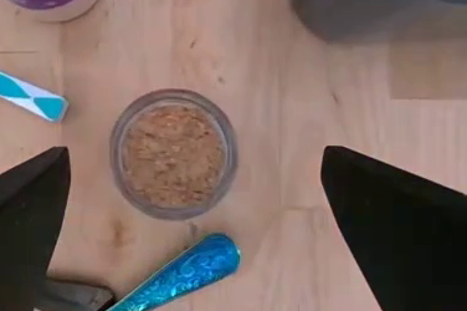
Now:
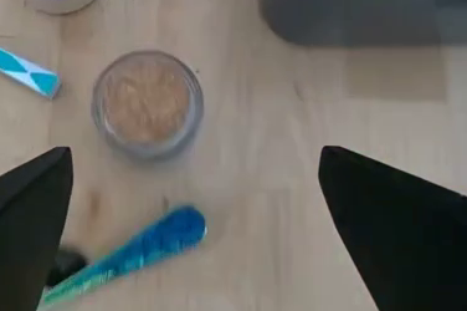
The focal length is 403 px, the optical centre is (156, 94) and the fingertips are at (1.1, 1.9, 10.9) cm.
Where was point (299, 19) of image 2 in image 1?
[339, 19]
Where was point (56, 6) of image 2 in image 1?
[53, 15]
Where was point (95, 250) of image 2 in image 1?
[124, 283]
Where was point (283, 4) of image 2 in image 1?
[323, 4]
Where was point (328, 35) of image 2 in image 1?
[371, 35]
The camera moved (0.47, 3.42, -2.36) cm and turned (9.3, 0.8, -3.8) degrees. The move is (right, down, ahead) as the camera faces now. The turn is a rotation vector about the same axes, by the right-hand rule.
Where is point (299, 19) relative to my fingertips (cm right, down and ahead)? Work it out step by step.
Match in image 1: (339, 19)
Lens distortion: small
With the camera's turn undone = (339, 19) rotated by (-9.3, -0.8, 3.8) degrees = (332, 97)
Disparity in y = 97 - 19 = 78 px
Pixels from centre = 97 - 94 = 3 px
Depth = (focal length × move down - pixels from centre × move ahead) / disparity = (403 × 3.42 - 3 × (-2.36)) / 78 = (1378.26 - (-7.08)) / 78 = 1385.34 / 78 = 17.8 cm
Right of the camera = (x - centre x) × depth / focal length = (299 - 156) × 17.8 / 403 = 6.3 cm
Down from the camera = (y - centre y) × depth / focal length = (19 - 94) × 17.8 / 403 = -3.3 cm
From the fingertips = (right, down, depth) - fingertips = (6.3, -3.3, 17.8) - (1.1, 1.9, 10.9) = (5.2, -5.2, 6.9) cm
Would the fingertips close on that exact spot? no
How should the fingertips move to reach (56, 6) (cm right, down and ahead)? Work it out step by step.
Match in image 1: (53, 15)
Lens distortion: small
With the camera's turn undone = (53, 15) rotated by (-9.3, -0.8, 3.8) degrees = (52, 75)
Disparity in y = 75 - 6 = 69 px
Pixels from centre = 75 - 94 = -19 px
Depth = (focal length × move down - pixels from centre × move ahead) / disparity = (403 × 3.42 - (-19) × (-2.36)) / 69 = (1378.26 - 44.84) / 69 = 1333.42 / 69 = 19.3 cm
Right of the camera = (x - centre x) × depth / focal length = (56 - 156) × 19.3 / 403 = -4.8 cm
Down from the camera = (y - centre y) × depth / focal length = (6 - 94) × 19.3 / 403 = -4.2 cm
From the fingertips = (right, down, depth) - fingertips = (-4.8, -4.2, 19.3) - (1.1, 1.9, 10.9) = (-5.9, -6.1, 8.4) cm
Would the fingertips close on that exact spot? no
